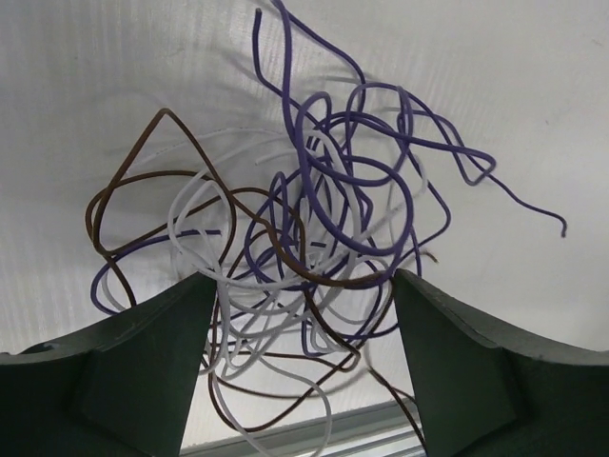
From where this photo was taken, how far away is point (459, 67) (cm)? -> approx. 16.8 cm
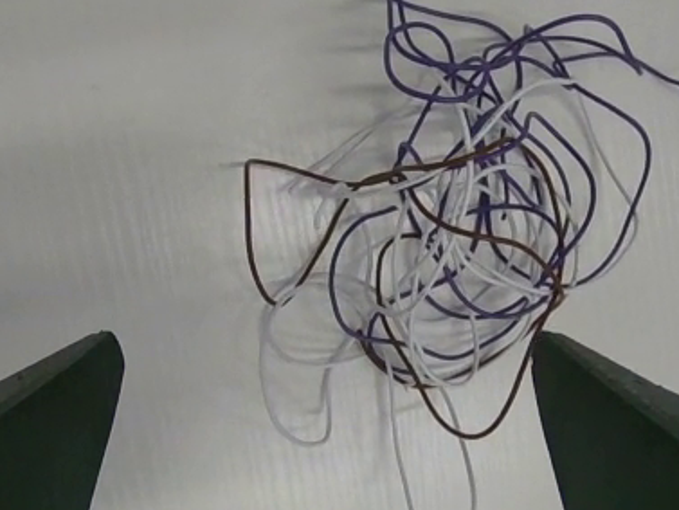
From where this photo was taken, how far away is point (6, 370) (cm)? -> approx. 25.0 cm
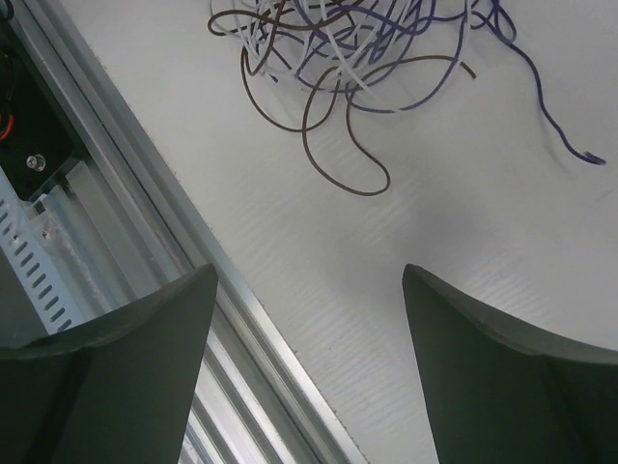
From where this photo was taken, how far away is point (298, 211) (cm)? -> approx. 24.8 cm
